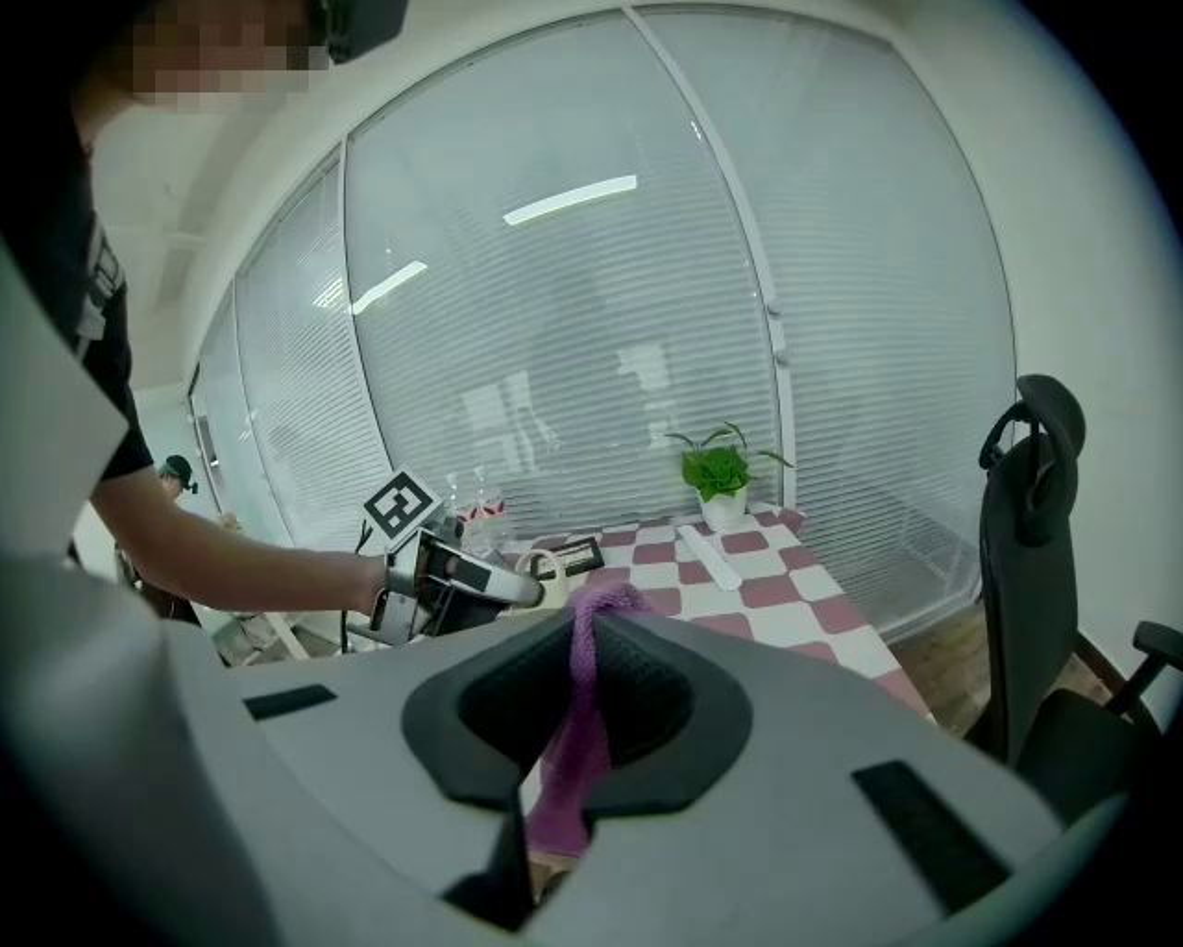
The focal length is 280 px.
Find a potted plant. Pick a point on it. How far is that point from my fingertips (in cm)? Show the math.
Where the fingertips would meet: at (571, 597), depth: about 10.7 cm
Potted plant: at (716, 472), depth: about 52.7 cm
Ahead = object depth - fingertip depth = 52.7 - 10.7 = 42.0 cm
Right of the fingertips: about 26.0 cm
Down from the fingertips: about -4.0 cm
Total distance = sqrt(ahead^2 + right^2 + down^2) = sqrt(42.0^2 + 26.0^2 + (-4.0)^2) = 49.6 cm
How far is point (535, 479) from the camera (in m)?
0.72
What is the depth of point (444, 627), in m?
0.25
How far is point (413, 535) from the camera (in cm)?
21.3
